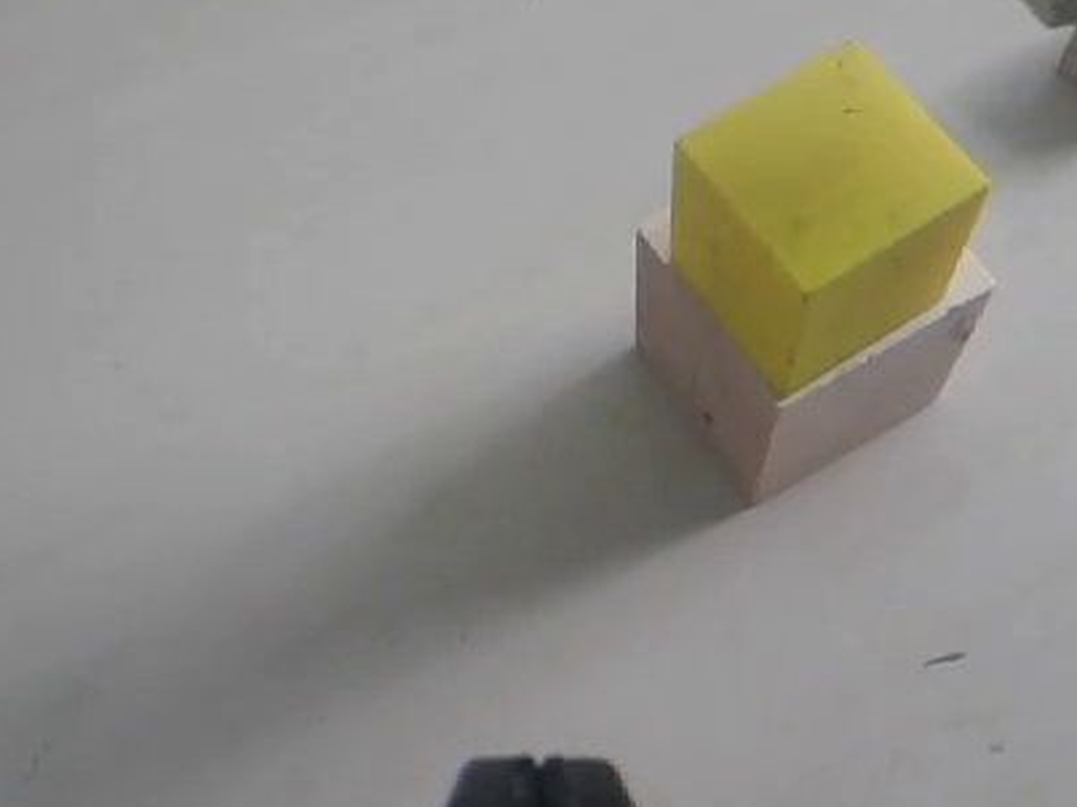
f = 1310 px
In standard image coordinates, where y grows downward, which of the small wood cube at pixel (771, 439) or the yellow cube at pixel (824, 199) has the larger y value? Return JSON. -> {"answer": "the small wood cube"}
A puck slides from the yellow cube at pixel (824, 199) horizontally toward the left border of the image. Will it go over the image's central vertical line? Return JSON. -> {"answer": "yes"}
